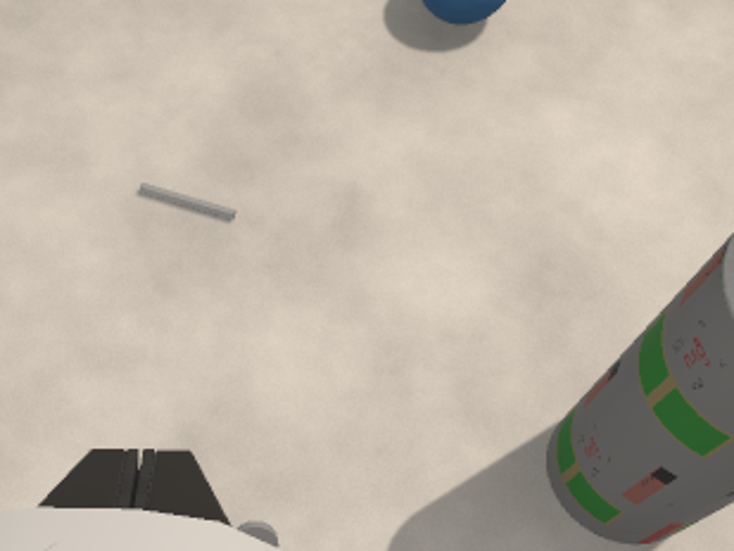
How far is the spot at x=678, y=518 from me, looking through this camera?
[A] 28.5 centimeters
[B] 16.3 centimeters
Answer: A
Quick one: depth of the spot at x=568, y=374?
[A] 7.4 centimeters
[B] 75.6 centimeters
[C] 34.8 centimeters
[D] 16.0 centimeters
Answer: C
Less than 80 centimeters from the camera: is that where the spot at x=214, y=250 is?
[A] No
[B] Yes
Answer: B
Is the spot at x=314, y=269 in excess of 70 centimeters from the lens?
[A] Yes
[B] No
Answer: B
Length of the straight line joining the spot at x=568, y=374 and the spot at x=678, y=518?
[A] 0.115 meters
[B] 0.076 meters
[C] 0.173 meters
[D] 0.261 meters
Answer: B
